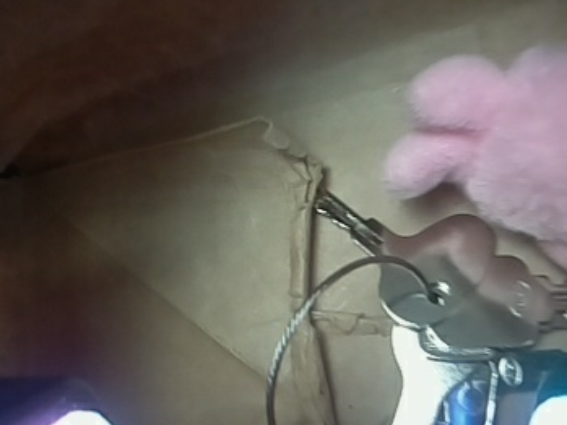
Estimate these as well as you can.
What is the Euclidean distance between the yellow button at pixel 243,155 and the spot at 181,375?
not in view
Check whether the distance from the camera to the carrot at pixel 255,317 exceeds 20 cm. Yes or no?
no carrot visible
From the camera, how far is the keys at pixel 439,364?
12.6 cm
